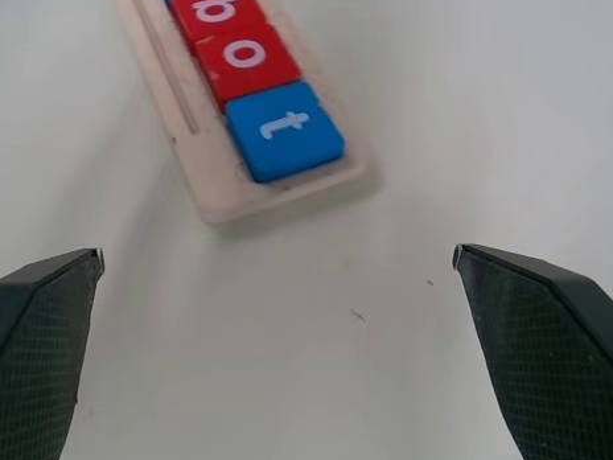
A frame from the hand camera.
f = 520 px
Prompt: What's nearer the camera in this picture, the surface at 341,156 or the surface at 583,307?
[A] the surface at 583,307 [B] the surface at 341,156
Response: A

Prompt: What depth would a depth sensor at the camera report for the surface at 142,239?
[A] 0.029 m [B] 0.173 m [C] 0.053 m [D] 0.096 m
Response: B

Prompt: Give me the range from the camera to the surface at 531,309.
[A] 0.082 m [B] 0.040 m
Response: A

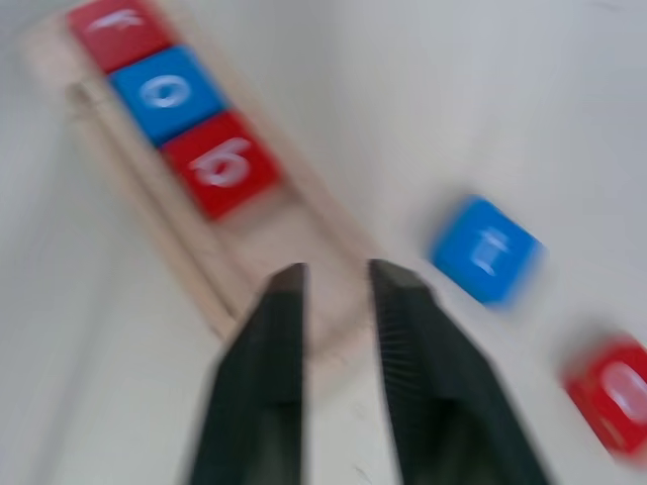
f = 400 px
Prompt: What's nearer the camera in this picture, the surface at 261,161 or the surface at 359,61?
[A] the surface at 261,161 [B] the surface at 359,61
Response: A

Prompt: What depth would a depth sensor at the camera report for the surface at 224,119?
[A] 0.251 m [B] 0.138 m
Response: B

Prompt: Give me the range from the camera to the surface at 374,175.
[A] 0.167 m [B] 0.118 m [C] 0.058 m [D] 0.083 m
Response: A

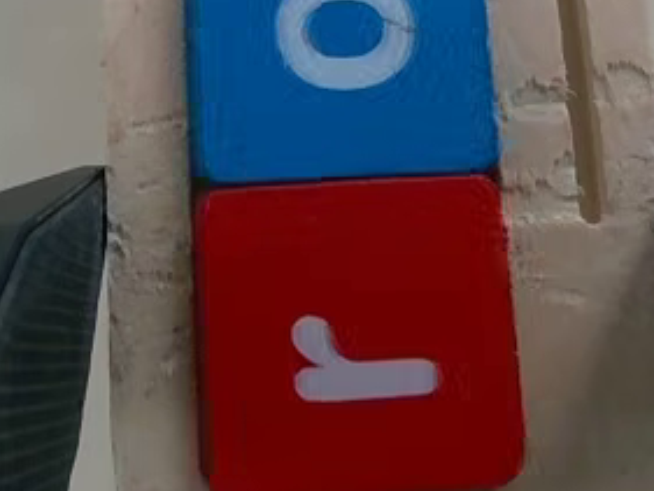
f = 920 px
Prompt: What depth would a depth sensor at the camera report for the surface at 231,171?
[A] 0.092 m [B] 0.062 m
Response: A

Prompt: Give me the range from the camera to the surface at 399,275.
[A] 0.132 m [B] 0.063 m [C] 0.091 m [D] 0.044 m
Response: C

